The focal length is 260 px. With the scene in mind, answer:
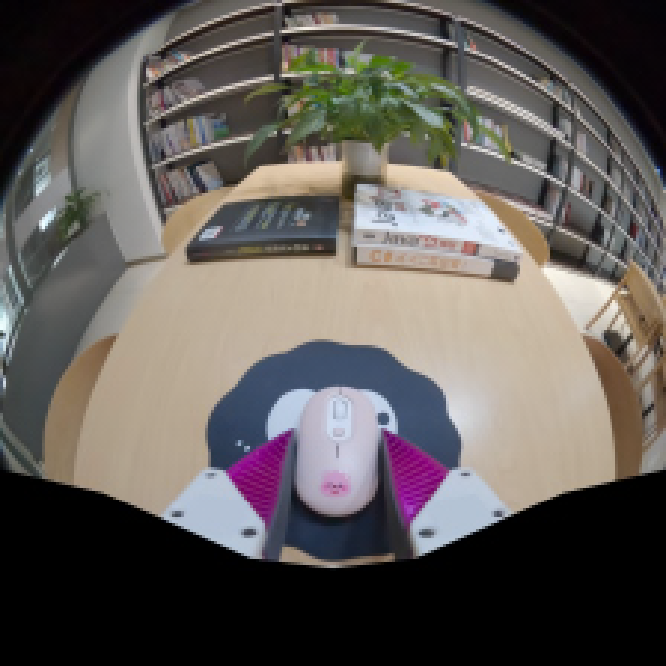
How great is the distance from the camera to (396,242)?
32.8cm

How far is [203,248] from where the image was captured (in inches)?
14.18

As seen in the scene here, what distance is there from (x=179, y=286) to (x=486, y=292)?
0.45 m

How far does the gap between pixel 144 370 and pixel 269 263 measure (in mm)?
229

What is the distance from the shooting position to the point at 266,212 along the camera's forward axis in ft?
1.36

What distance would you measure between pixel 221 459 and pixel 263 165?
6.863ft

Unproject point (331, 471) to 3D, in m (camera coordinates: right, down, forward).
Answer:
(-0.001, 0.090, 0.151)

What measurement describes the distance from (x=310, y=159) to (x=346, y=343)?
170.1 centimetres

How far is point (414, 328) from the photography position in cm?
28.0

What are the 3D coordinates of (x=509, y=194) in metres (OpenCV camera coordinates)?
(1.497, -1.167, 1.577)

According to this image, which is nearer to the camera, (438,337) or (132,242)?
(438,337)

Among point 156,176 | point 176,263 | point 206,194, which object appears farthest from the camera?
point 156,176

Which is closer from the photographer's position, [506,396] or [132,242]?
[506,396]

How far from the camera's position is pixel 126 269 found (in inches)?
73.37

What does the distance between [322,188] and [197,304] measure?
435 mm

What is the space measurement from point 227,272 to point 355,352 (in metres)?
0.23

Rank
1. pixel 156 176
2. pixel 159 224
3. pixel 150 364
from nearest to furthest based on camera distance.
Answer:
pixel 150 364 < pixel 156 176 < pixel 159 224

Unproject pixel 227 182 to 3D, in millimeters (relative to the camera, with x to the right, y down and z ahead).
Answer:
(-876, -1233, 1758)

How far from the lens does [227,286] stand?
0.33 metres

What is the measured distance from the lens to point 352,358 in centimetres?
25.3

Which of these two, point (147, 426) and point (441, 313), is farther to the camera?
point (441, 313)

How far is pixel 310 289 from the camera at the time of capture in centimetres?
32.3

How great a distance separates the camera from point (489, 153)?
1.19m
